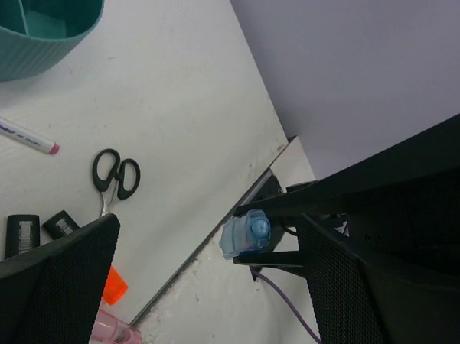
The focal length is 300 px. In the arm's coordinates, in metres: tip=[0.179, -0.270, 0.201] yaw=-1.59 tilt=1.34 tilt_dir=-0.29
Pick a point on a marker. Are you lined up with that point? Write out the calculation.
Marker: at (17, 133)
Going straight down, the gripper lands at: (44, 263)
Gap right in the image ~ -0.048 m
Gap up in the image ~ 0.110 m
Image right, in the arm's axes = (cos(yaw), sin(yaw)) = (cos(-1.59), sin(-1.59)) = (-0.019, -1.000)
Image up, in the arm's axes = (-sin(yaw), cos(yaw)) = (1.000, -0.019)
Move = gap right * image right + gap up * image up = -0.048 * (-0.019, -1.000) + 0.110 * (1.000, -0.019) = (0.111, 0.046) m
New position = tip + move = (0.179, -0.270) + (0.111, 0.046) = (0.290, -0.224) m
Distance to move = sqrt(0.111**2 + 0.046**2) = 0.120 m
Lined up (within 0.02 m)? 0.120 >= 0.02, so no
